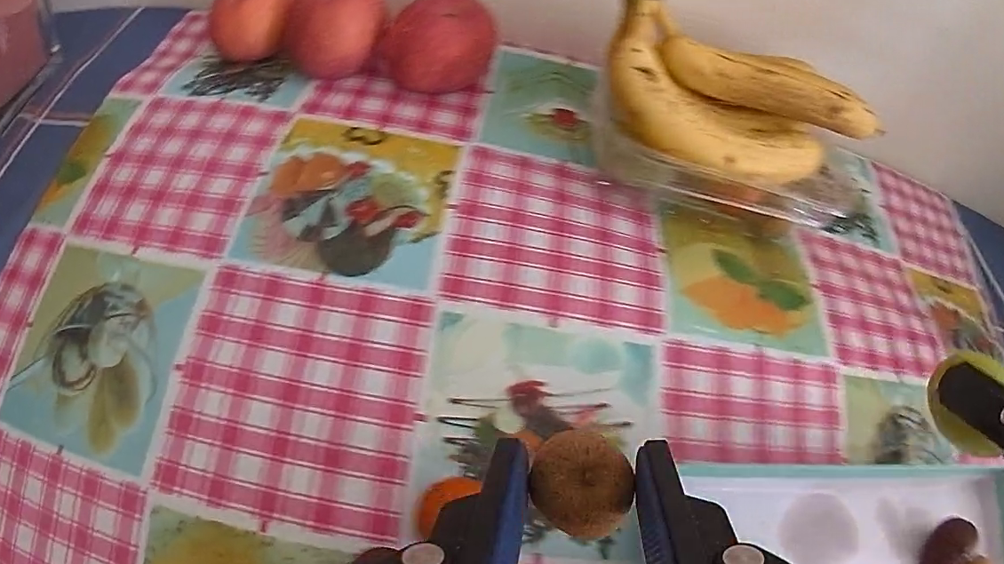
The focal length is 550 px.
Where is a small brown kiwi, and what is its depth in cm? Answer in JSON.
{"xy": [583, 480], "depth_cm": 11.6}
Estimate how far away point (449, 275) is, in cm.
28.1
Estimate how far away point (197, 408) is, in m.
0.210
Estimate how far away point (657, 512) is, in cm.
8.9
